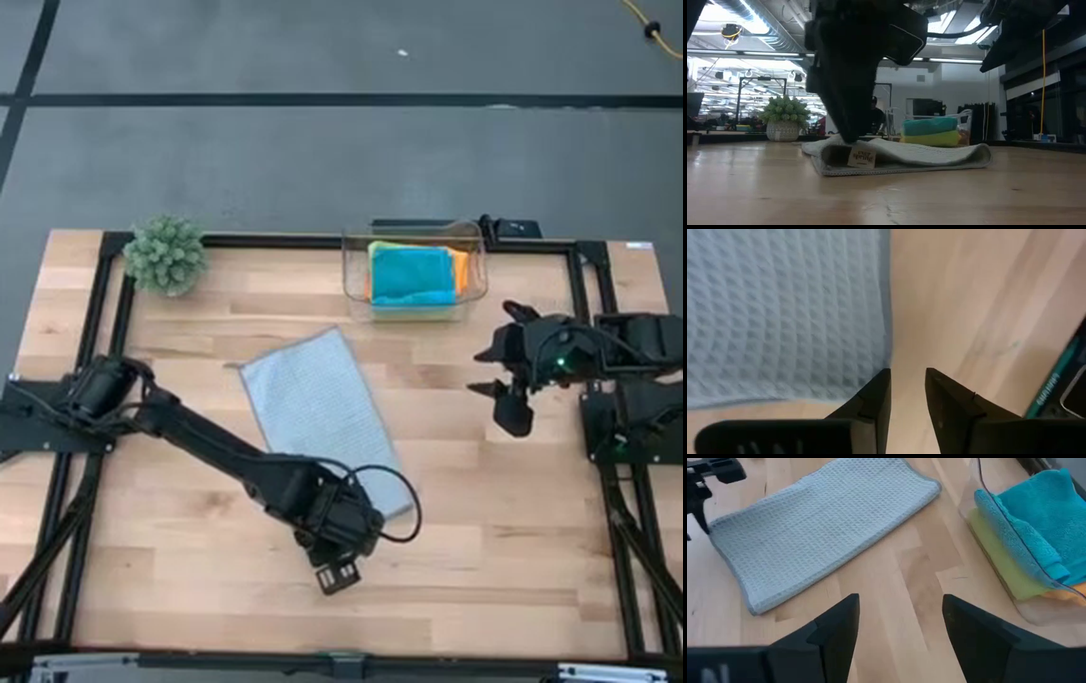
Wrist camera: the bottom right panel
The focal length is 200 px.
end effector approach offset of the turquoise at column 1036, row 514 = 7.4 inches
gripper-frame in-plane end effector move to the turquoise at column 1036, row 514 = right 7.6 inches; up 1.3 inches
